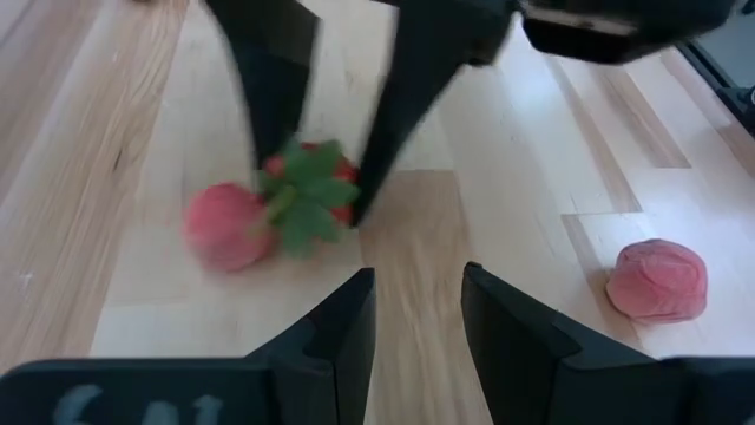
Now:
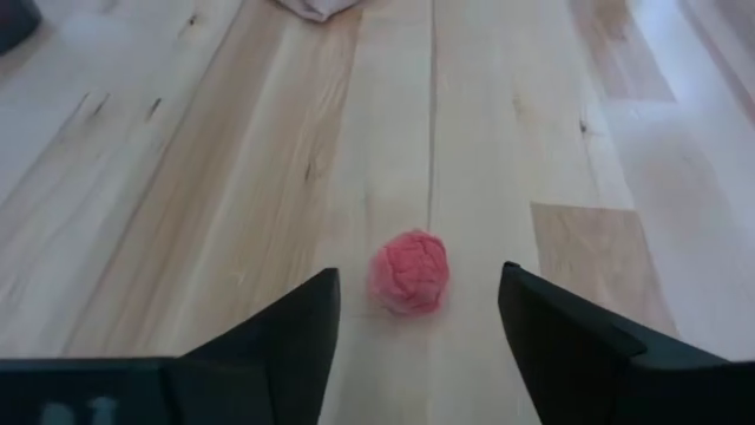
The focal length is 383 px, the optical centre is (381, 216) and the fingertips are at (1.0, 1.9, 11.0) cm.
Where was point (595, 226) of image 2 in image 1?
[414, 188]
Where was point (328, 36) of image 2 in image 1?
[152, 13]
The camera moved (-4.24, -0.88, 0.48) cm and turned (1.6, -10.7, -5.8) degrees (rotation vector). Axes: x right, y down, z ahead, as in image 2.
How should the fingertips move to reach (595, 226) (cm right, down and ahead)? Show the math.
Match in image 1: (414, 188)
Lens distortion: small
Corrected for the turn = (414, 188) rotated by (-1.6, 10.7, 5.8) degrees = (490, 205)
Disparity in x = 490 - 595 = -105 px
Pixels from centre = 490 - 381 = 109 px
Depth = (focal length * move right - pixels from centre * move ahead) / disparity = (383 * (-4.24) - 109 * 0.48) / (-105) = (-1623.92 - 52.32) / (-105) = -1676.24 / (-105) = 16.0 cm
Right of the camera = (x - centre x) * depth / focal length = (595 - 381) * 16.0 / 383 = 8.9 cm
Down from the camera = (y - centre y) * depth / focal length = (226 - 216) * 16.0 / 383 = 0.4 cm
Offset = (right, down, depth) - fingertips = (8.9, 0.4, 16.0) - (1.0, 1.9, 11.0) = (7.9, -1.5, 5.0) cm
Between the fingers? no
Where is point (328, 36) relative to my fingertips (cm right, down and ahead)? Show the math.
Match in image 1: (152, 13)
Lens distortion: small
Corrected for the turn = (152, 13) rotated by (-1.6, 10.7, 5.8) degrees = (261, 26)
Disparity in x = 261 - 328 = -67 px
Pixels from centre = 261 - 381 = -120 px
Depth = (focal length * move right - pixels from centre * move ahead) / disparity = (383 * (-4.24) - (-120) * 0.48) / (-67) = (-1623.92 - (-57.6)) / (-67) = -1566.32 / (-67) = 23.4 cm
Right of the camera = (x - centre x) * depth / focal length = (328 - 381) * 23.4 / 383 = -3.2 cm
Down from the camera = (y - centre y) * depth / focal length = (36 - 216) * 23.4 / 383 = -11.0 cm
Offset = (right, down, depth) - fingertips = (-3.2, -11.0, 23.4) - (1.0, 1.9, 11.0) = (-4.2, -12.9, 12.4) cm
Between the fingers? no
